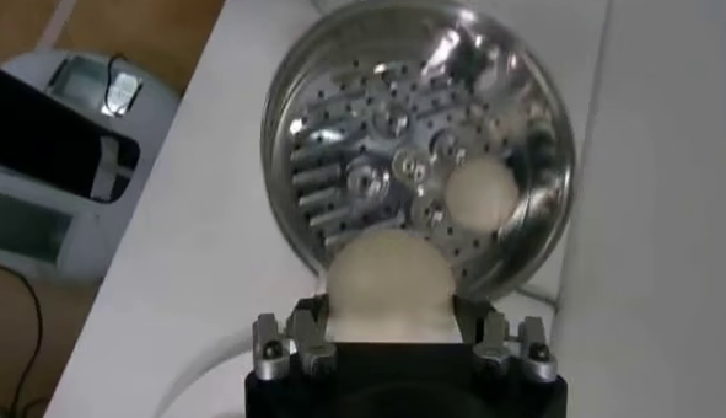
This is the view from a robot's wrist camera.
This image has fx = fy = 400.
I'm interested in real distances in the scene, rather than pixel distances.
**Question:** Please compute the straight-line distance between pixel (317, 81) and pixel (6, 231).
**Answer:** approx. 951 mm

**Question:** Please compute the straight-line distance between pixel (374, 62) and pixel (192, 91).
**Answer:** approx. 272 mm

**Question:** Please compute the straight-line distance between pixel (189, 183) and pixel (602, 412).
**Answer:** approx. 575 mm

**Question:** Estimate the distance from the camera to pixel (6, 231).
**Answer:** approx. 941 mm

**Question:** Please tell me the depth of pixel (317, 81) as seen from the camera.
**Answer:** approx. 420 mm

